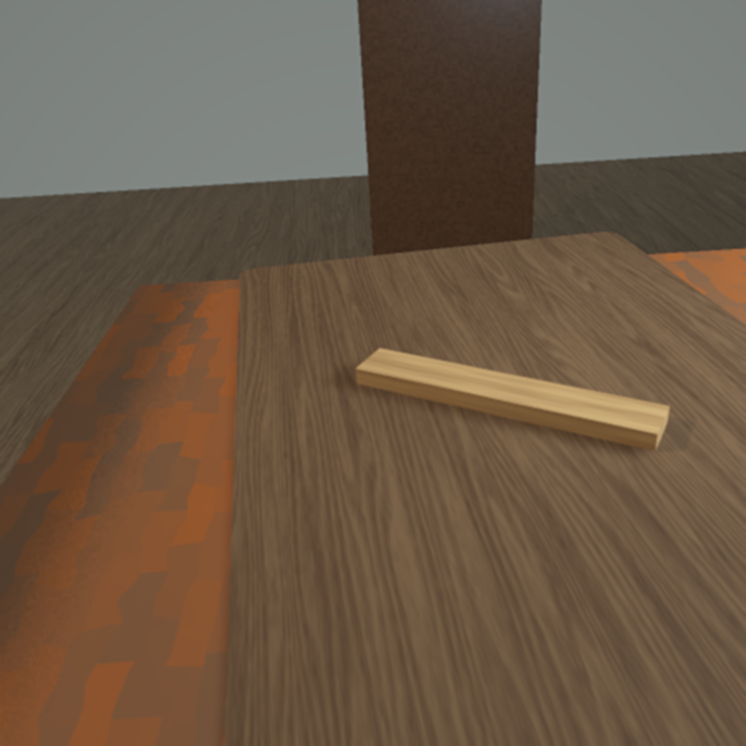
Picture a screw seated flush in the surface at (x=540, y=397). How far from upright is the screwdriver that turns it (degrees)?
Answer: 0°
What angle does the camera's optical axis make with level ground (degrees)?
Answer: 28°
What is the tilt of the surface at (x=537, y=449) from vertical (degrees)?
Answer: 90°
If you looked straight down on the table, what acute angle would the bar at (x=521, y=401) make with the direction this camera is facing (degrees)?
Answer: 59°
